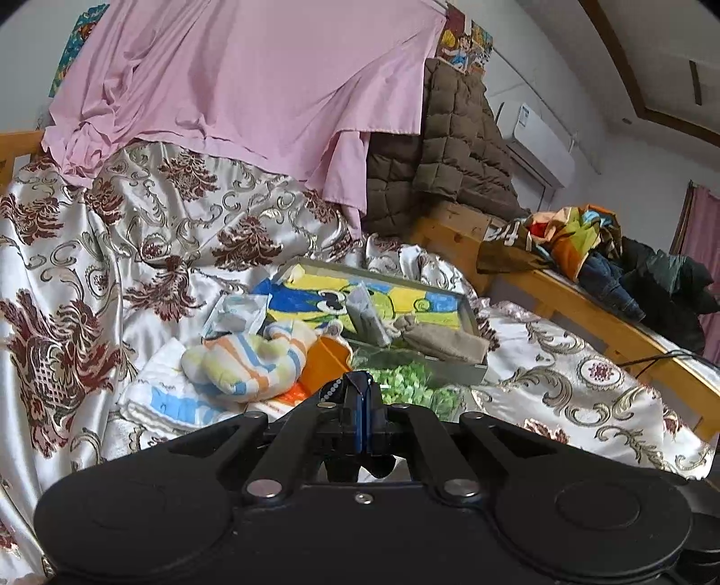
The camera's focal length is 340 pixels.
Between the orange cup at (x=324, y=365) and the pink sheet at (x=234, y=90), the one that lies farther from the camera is the pink sheet.
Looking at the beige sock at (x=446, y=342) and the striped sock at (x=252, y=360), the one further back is the beige sock.
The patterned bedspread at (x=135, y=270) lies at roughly 456 millimeters from the camera.
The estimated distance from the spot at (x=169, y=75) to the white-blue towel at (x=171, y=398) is 1092 millimeters.
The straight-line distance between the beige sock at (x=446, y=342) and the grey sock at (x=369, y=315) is 114 millimeters.
